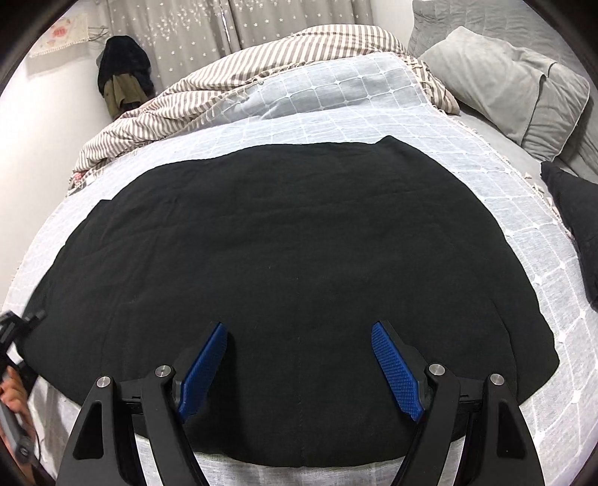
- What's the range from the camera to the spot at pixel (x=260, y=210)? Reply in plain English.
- From the viewpoint of this photo, the spot at pixel (x=260, y=210) is 20.1 centimeters away.
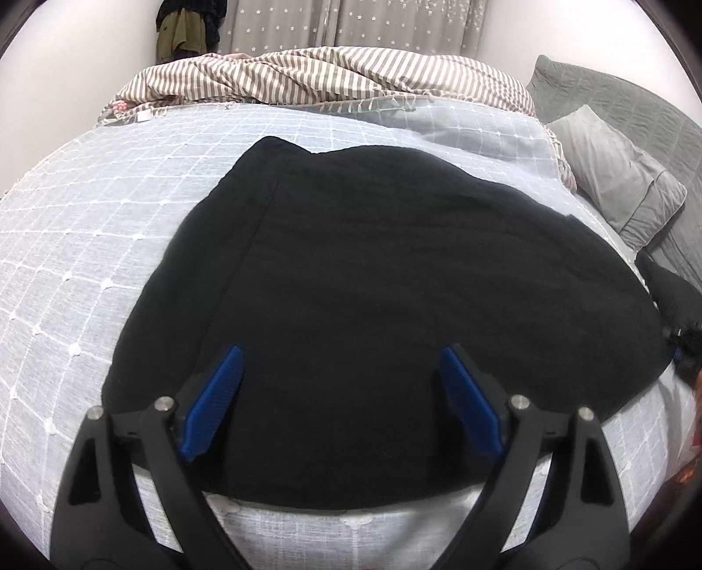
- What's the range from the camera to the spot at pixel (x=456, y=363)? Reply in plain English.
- From the viewpoint of this photo, the spot at pixel (x=456, y=363) is 10.3 centimeters away.
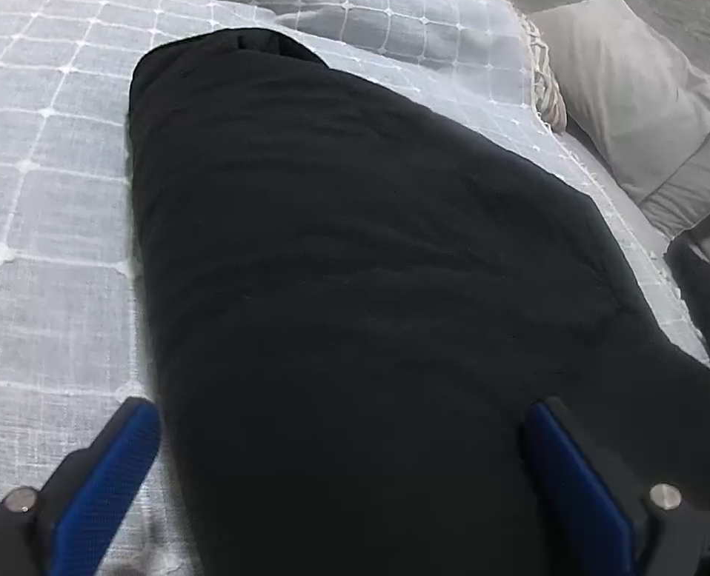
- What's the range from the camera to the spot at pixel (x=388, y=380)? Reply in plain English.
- From the viewpoint of this photo, the spot at pixel (x=388, y=380) is 12.8 centimeters away.
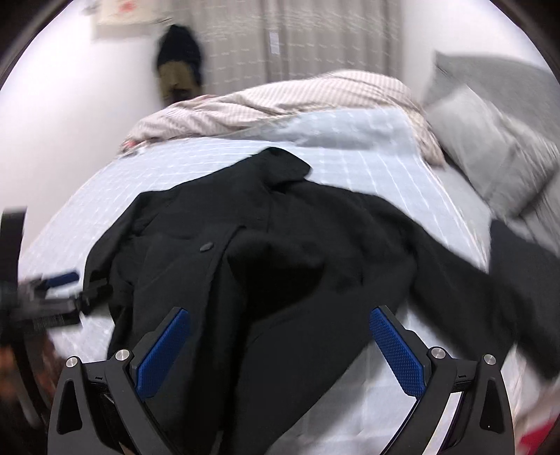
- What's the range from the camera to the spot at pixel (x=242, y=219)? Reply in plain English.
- From the viewpoint of this photo, the spot at pixel (x=242, y=219) is 40.4 centimeters away.
